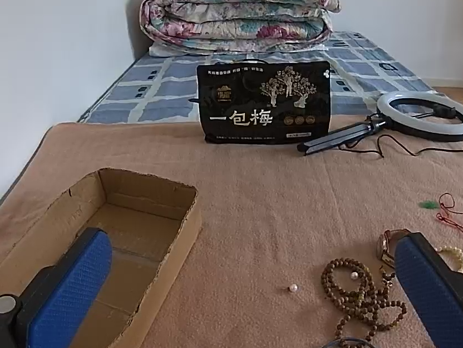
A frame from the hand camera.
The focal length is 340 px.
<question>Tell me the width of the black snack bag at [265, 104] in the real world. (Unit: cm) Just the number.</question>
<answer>15.3</answer>
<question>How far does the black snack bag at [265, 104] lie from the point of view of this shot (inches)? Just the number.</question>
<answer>24.2</answer>
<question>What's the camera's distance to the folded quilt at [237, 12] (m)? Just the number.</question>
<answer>1.216</answer>
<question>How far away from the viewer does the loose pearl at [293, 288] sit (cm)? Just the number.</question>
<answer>34.9</answer>
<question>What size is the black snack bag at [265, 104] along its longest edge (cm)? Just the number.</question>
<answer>24.3</answer>
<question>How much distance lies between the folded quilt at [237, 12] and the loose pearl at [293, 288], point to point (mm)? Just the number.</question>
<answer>1069</answer>
